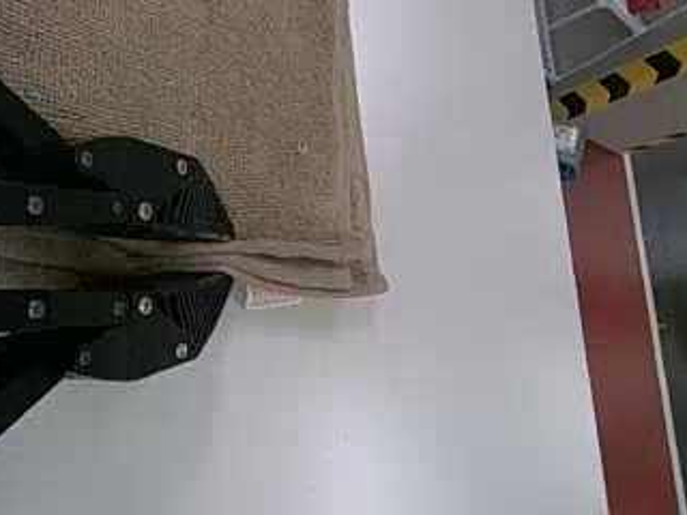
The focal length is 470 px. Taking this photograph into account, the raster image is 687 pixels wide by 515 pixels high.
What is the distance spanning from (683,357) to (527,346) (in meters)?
2.992

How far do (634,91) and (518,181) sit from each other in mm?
1955

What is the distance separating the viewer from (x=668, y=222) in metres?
2.801

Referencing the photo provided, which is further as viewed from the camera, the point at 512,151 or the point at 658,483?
the point at 658,483

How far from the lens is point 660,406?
7.497 feet

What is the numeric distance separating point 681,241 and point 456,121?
3351mm

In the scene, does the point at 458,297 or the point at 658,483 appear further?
the point at 658,483

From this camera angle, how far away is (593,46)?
1914mm

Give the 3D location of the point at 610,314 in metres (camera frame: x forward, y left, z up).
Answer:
(2.130, -1.283, -0.274)

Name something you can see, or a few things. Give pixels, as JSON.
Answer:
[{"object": "small pale tag", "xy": [269, 297]}]

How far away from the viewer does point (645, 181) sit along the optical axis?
8.789 ft

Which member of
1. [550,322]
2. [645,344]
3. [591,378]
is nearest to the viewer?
[550,322]

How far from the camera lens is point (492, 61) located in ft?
1.185

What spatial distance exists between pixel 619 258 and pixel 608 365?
589 mm

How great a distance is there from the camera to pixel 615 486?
190.4cm

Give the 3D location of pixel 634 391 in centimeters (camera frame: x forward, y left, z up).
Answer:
(214.2, -141.3, -65.4)

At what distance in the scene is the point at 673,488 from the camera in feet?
7.310

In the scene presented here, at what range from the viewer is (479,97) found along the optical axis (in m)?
0.346
